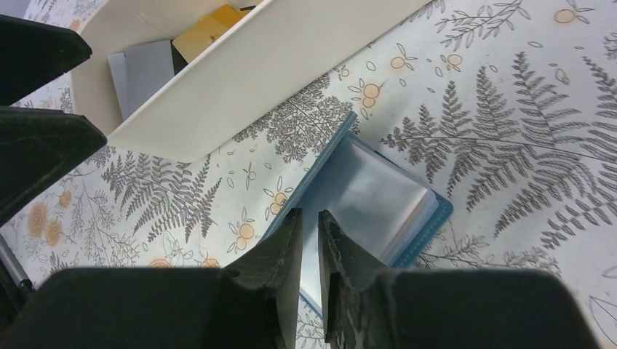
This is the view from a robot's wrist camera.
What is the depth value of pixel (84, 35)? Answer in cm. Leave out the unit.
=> 22.4
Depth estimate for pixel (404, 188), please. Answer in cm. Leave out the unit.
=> 15.6
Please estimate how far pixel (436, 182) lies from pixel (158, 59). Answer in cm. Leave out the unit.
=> 22.3
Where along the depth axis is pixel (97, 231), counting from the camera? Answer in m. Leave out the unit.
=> 0.308
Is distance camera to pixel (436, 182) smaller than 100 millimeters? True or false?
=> false
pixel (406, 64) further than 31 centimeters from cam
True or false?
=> false
